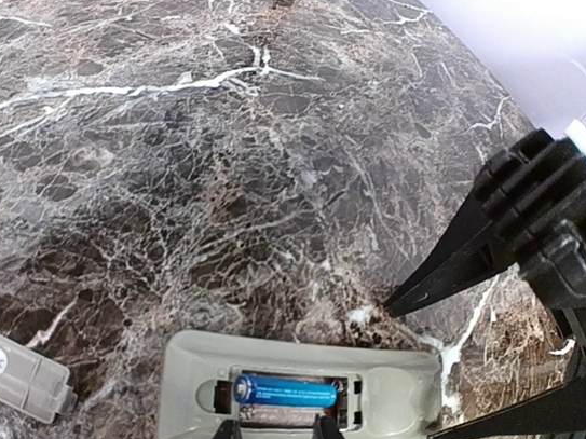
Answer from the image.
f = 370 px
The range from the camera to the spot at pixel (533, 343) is 23.3 cm.
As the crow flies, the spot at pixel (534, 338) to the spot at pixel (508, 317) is 3.9 cm.
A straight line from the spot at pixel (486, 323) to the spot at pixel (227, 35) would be 26.9 cm long.
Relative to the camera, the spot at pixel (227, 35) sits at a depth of 24.4 cm.
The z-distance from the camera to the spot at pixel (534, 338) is 23.7 cm.
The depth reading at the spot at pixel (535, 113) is 46.9 cm.
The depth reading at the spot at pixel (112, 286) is 13.8 cm.
